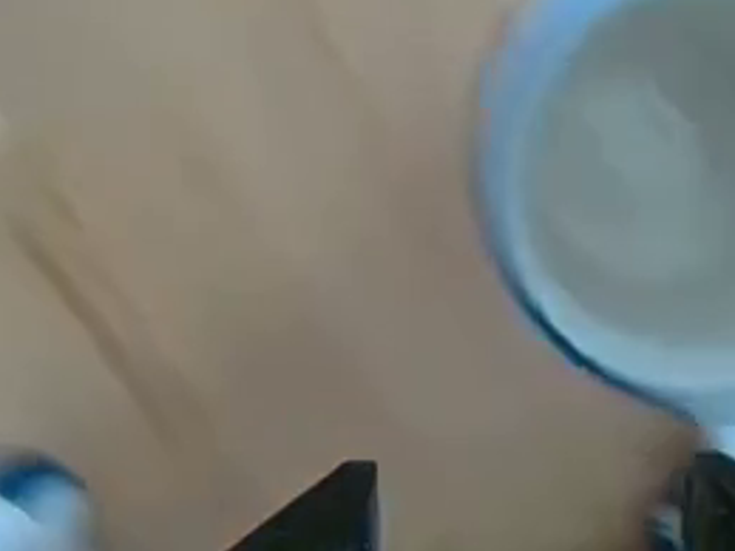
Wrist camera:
- point (271, 24) distance to camera: 0.27 m.
- Distance (point (21, 220), point (384, 80)): 0.12 m.
- distance from camera to point (333, 521): 0.09 m.
- direct distance point (384, 478)–point (271, 24): 0.14 m.
- sensor-to-point (78, 333) distance: 0.30 m.
- point (333, 521) / point (282, 430) distance: 0.21 m.
